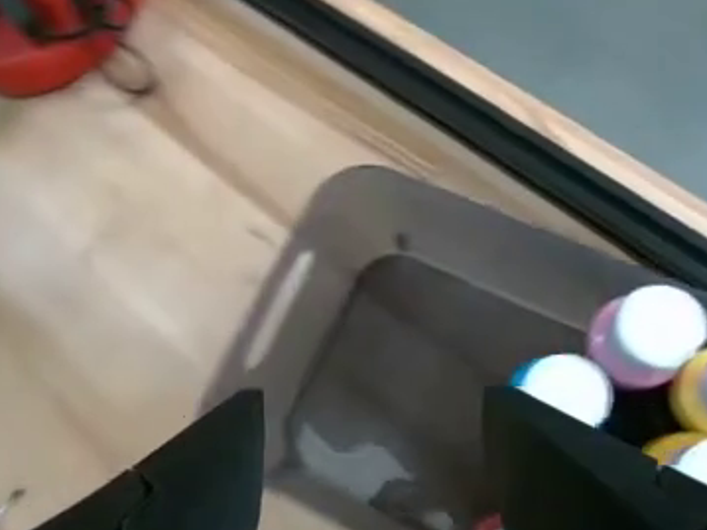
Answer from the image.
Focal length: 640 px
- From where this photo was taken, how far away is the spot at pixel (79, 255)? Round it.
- Its depth is about 37 cm.
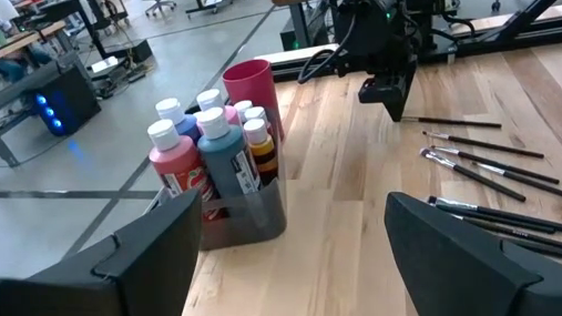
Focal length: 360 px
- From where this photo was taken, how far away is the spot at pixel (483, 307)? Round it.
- Its depth is about 7 cm.
